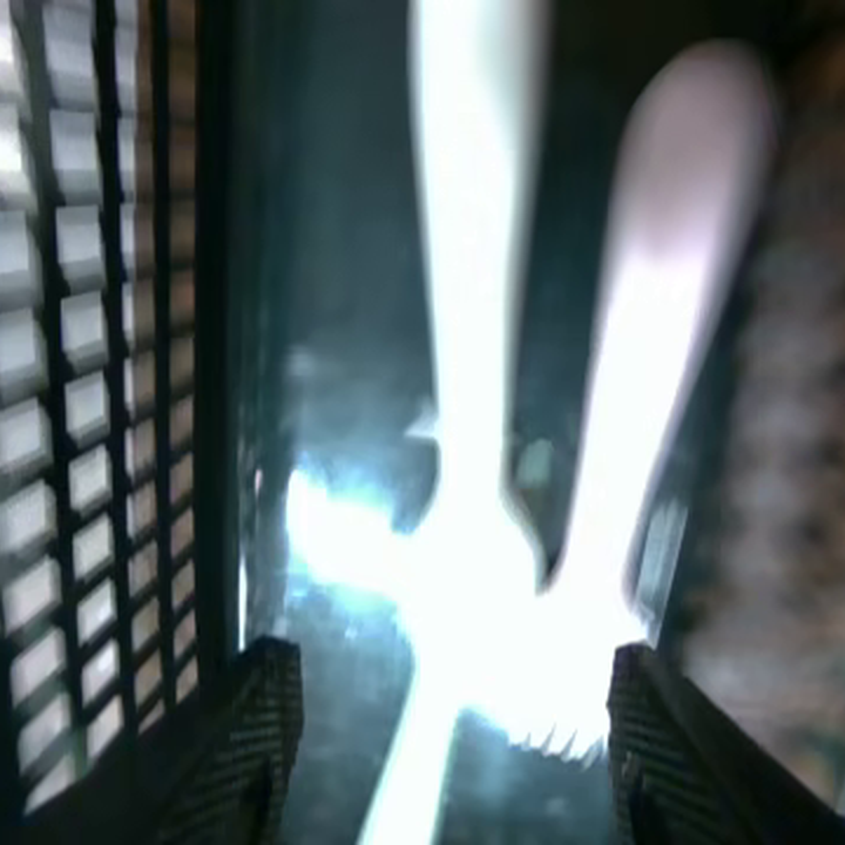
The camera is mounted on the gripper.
Sideways distance, fingertips to the white handle located at (x=700, y=118), in centimeters? Just the number. Use signs: + is right. 4.7
How far should the end effector advance along its axis to be level with the white handle located at (x=700, y=118), in centimeters? Just the number. 8.2
